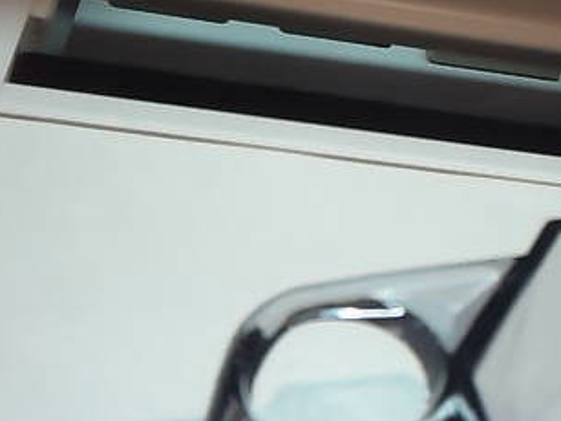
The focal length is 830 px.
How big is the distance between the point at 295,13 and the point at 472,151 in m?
0.092

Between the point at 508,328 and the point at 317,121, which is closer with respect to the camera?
the point at 508,328

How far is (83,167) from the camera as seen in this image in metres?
0.247

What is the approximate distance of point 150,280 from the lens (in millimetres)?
224

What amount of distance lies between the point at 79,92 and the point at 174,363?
104 mm

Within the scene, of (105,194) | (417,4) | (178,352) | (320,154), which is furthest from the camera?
(417,4)

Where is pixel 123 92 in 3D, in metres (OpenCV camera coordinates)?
(-0.051, -0.039, 0.273)

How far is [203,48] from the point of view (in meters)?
0.296

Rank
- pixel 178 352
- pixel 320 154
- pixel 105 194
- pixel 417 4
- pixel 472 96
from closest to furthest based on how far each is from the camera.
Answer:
pixel 178 352
pixel 105 194
pixel 320 154
pixel 472 96
pixel 417 4

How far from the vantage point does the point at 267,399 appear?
0.667 ft

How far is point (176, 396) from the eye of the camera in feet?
0.665

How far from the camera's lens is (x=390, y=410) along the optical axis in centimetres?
20.6

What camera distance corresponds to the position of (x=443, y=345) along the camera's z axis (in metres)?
0.219

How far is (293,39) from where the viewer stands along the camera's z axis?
311 millimetres

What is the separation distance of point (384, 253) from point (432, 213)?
0.025 m

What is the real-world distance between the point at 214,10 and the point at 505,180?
0.126m

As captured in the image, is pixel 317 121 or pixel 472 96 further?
pixel 472 96

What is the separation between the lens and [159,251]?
23.1 cm

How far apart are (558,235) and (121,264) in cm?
13.4

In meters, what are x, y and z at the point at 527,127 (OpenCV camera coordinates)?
(0.091, -0.030, 0.299)

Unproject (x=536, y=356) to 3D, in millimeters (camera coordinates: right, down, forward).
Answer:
(68, 38, 219)

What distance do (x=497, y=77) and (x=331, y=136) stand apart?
0.085m

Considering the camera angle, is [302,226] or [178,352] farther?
[302,226]
